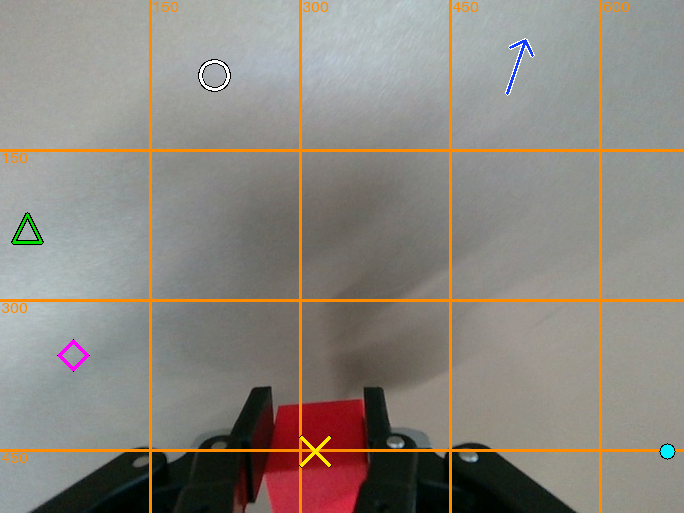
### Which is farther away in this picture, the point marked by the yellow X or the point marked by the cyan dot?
point marked by the cyan dot

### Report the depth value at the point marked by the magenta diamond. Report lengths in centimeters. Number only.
18.8

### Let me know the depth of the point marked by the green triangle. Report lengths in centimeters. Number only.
16.7

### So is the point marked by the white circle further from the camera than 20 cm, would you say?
No.

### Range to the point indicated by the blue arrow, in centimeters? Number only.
15.4

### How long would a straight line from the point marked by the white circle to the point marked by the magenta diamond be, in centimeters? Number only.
14.1

